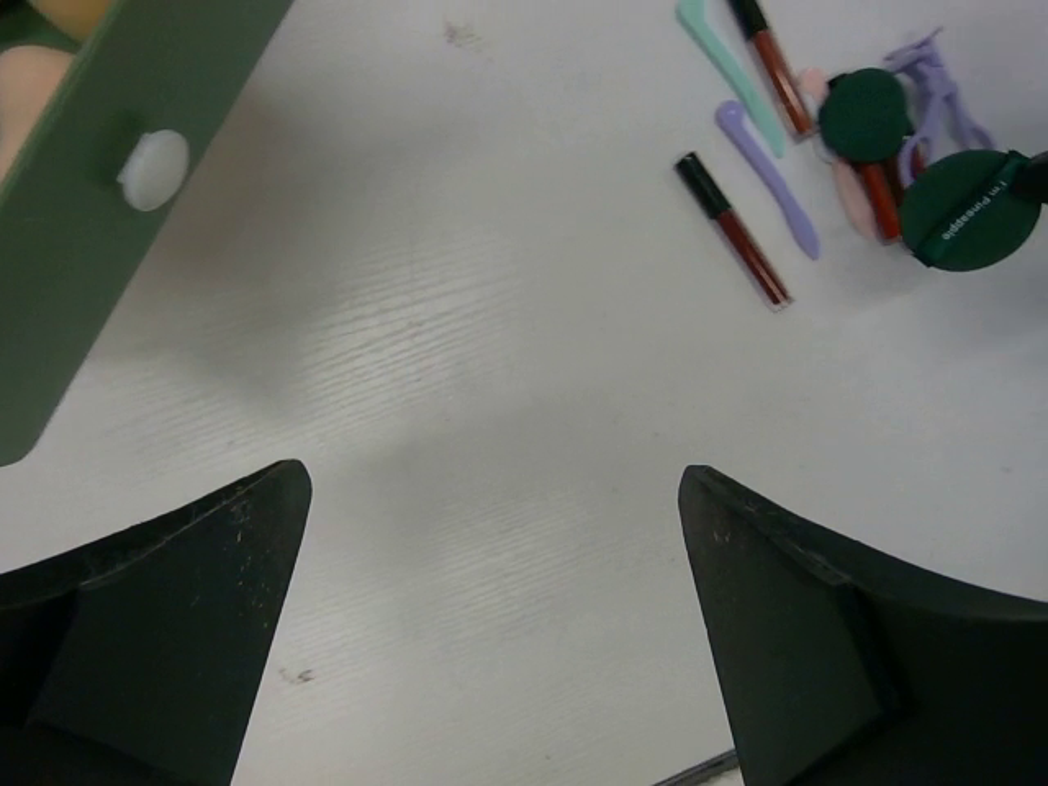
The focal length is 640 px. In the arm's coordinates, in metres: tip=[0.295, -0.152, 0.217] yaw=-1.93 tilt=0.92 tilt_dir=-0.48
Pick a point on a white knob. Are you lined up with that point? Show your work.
White knob: pixel (156, 167)
Going straight down, the gripper lands at: (448, 443)
Gap right in the image ~ -0.081 m
Gap up in the image ~ 0.074 m
Image right, in the arm's axes = (cos(yaw), sin(yaw)) = (cos(-1.93), sin(-1.93)) = (-0.352, -0.936)
Image up, in the arm's axes = (-sin(yaw), cos(yaw)) = (0.936, -0.352)
Move = gap right * image right + gap up * image up = -0.081 * (-0.352, -0.936) + 0.074 * (0.936, -0.352) = (0.098, 0.050) m
Goal = tip + move = (0.295, -0.152) + (0.098, 0.050) = (0.393, -0.102) m
Distance to move = sqrt(0.098**2 + 0.050**2) = 0.110 m
Lined up (within 0.02 m)? 0.110 >= 0.02, so no
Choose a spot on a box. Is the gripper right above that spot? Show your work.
Box: pixel (99, 213)
Going straight down, the gripper lands at: (448, 443)
Gap right in the image ~ -0.094 m
Gap up in the image ~ 0.062 m
Image right, in the arm's axes = (cos(yaw), sin(yaw)) = (cos(-1.93), sin(-1.93)) = (-0.352, -0.936)
Image up, in the arm's axes = (-sin(yaw), cos(yaw)) = (0.936, -0.352)
Move = gap right * image right + gap up * image up = -0.094 * (-0.352, -0.936) + 0.062 * (0.936, -0.352) = (0.091, 0.066) m
Goal = tip + move = (0.295, -0.152) + (0.091, 0.066) = (0.386, -0.086) m
Distance to move = sqrt(0.091**2 + 0.066**2) = 0.112 m
Lined up (within 0.02 m)? 0.112 >= 0.02, so no
